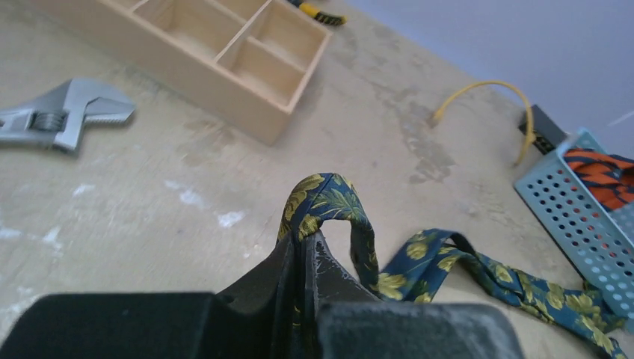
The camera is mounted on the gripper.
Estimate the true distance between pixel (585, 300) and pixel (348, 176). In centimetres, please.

36.6

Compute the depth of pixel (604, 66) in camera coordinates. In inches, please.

25.7

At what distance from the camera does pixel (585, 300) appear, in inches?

16.7

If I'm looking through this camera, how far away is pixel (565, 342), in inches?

15.7

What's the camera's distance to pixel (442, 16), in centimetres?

59.1

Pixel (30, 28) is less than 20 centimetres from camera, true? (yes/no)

no

